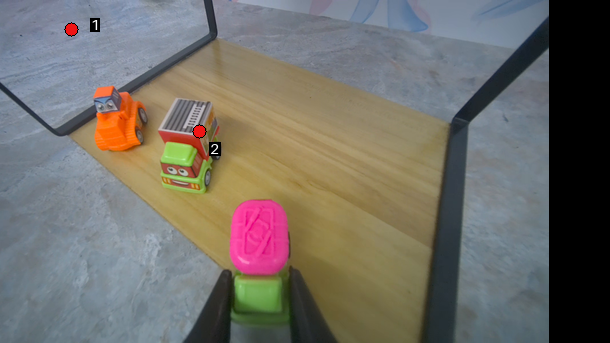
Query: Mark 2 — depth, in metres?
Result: About 0.116 m.
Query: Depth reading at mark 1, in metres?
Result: About 0.299 m.
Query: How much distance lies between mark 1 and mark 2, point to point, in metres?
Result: About 0.365 m.
